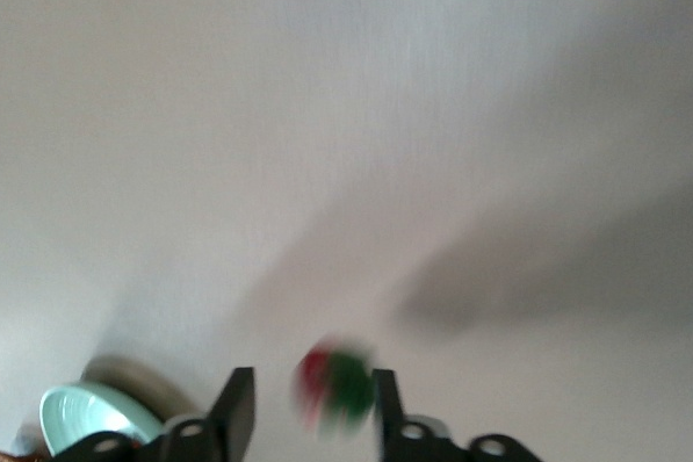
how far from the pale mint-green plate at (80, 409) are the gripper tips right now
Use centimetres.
Roughly 34.3cm.
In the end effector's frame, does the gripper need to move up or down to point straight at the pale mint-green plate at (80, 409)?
Down.
